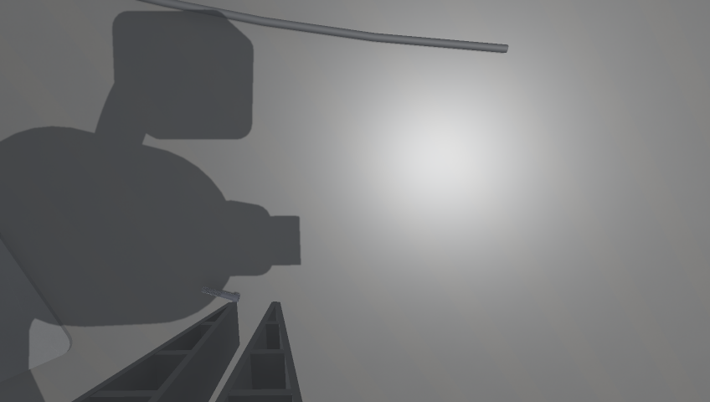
Query: How far apart, point to point, are the surface at [693, 299] and the bolt seen at [222, 294]?
Result: 9.5 inches.
Query: quick q: the bolt seen at [222, 294] under 4 inches from the cam? Answer yes or no.
Result: No.
Query: Say how far the surface at [403, 219] is from the surface at [399, 65].
Result: 2.8 inches.
Query: What distance separates the surface at [545, 259] from the camera?
Result: 6.7 inches.
Query: Estimate the distance from the camera to the surface at [693, 299].
Result: 6.9 inches.
Query: depth of the surface at [2, 315]
Result: 6.7 inches.
Query: How far away does the surface at [28, 12] sit from the point where this was shot?
Result: 5.7 inches.
